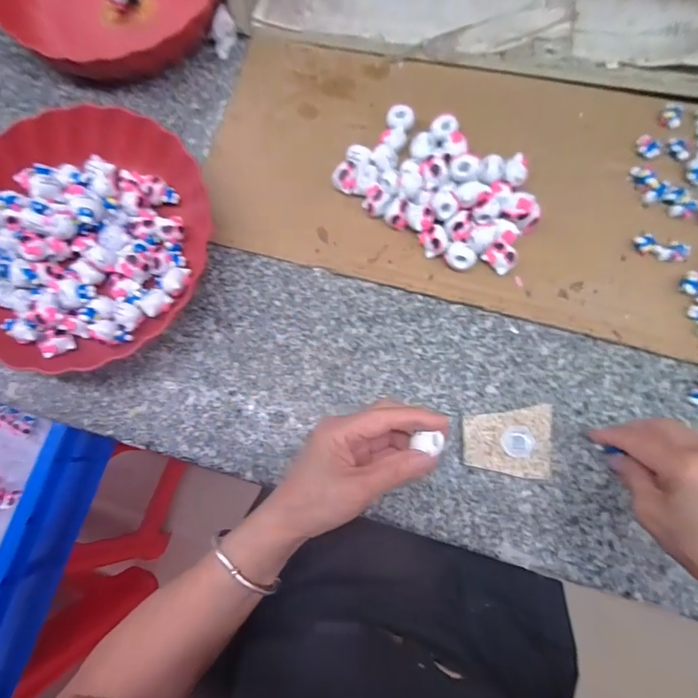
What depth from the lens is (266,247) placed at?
39.5 centimetres

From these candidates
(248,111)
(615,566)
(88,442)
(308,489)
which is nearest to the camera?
(308,489)

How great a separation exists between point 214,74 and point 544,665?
693 mm

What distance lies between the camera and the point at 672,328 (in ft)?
1.275

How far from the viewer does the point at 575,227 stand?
0.403m

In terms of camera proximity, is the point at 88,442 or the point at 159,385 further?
the point at 88,442

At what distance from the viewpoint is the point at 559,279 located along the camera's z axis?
393 millimetres

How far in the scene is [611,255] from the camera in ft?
1.321

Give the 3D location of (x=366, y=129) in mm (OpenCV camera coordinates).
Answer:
(15, -218, 429)

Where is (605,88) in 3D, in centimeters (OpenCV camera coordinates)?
(24.5, -25.0, 44.0)

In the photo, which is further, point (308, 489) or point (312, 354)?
point (312, 354)

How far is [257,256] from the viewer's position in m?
0.394

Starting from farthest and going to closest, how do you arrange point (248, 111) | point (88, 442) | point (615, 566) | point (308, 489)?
point (88, 442)
point (248, 111)
point (615, 566)
point (308, 489)

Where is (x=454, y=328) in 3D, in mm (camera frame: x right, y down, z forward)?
(94, -17, 385)

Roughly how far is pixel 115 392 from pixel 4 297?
130 millimetres

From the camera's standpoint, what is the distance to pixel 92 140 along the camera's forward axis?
38.6 cm

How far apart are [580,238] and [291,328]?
0.911ft

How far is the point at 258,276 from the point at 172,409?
149 millimetres

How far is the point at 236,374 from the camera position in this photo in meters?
0.364

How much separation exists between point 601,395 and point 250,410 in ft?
1.016

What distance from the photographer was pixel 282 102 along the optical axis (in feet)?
1.414

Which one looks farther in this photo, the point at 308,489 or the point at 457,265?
the point at 457,265

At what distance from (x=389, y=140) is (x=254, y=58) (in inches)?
7.13
